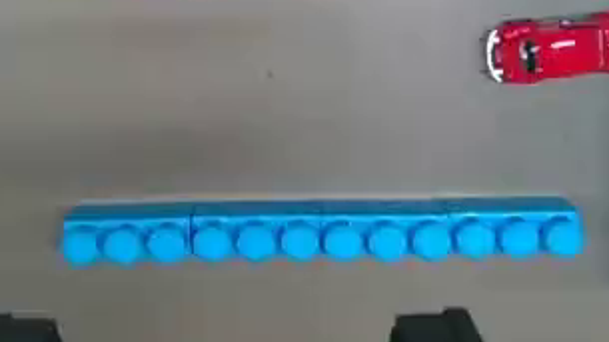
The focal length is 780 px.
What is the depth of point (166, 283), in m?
0.61
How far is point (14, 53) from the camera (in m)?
0.58
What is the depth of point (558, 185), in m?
0.59
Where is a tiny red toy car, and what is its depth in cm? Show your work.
Position in the image: (526, 53)
Opposite edges: (563, 19), (569, 77)
Span in pixels = sqrt((569 - 563)^2 + (77 - 19)^2) = 58 px
True span: about 4.1 cm
Distance from the camera = focal length * true span / span in pixels = 780 * 4.1 / 58 = 55.1 cm
